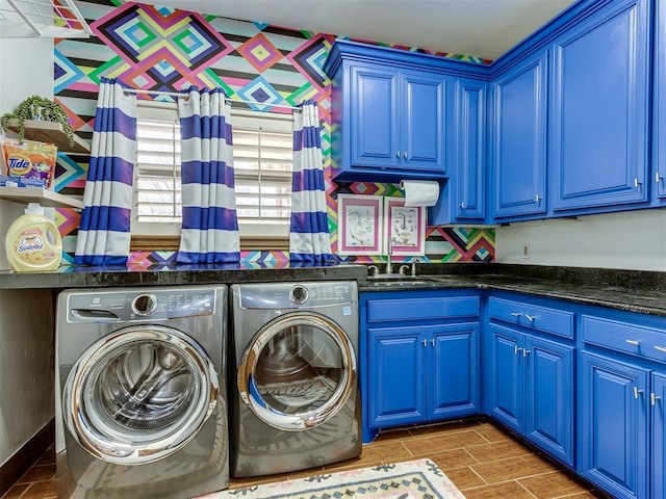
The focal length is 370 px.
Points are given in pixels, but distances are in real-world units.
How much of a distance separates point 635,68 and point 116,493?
2.98 meters

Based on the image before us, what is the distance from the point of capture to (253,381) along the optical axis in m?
1.71

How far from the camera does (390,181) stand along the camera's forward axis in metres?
2.70

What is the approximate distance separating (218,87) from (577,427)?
8.97 ft

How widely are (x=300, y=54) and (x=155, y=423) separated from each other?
246 cm

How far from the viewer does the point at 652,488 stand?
136 centimetres

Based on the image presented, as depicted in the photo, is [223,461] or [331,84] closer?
[223,461]

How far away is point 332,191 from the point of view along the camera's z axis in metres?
2.67

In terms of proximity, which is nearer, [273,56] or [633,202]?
[633,202]

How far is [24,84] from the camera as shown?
74.8 inches

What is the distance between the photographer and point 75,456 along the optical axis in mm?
1495

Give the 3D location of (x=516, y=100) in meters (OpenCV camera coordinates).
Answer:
(1.20, -0.98, 2.39)

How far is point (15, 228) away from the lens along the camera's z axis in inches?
63.5

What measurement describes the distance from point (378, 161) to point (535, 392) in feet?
5.25

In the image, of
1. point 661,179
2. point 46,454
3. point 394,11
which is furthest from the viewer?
point 394,11

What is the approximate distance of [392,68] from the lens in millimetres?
2438

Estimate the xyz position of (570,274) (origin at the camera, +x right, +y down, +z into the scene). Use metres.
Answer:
(1.51, 0.16, 2.32)

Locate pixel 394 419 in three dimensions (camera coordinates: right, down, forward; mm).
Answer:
(355, 976, 2098)

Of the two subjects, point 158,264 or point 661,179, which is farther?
point 158,264

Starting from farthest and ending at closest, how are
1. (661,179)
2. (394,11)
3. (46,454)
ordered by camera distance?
1. (394,11)
2. (46,454)
3. (661,179)

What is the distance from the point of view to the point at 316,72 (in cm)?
265

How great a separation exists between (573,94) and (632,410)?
5.23ft

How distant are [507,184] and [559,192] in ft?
1.37
